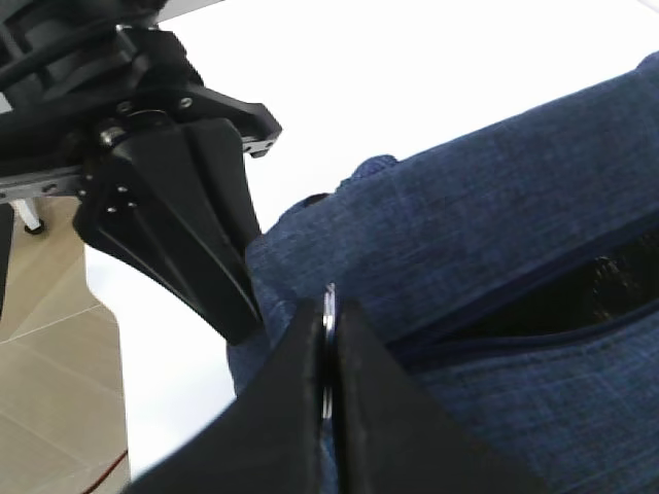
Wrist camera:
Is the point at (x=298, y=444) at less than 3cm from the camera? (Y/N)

N

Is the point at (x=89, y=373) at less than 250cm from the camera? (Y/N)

Y

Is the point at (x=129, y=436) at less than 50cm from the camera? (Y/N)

Y

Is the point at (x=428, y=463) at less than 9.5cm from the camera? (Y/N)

Y

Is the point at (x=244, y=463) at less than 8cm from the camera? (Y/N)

Y

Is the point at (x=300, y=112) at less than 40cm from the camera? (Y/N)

N

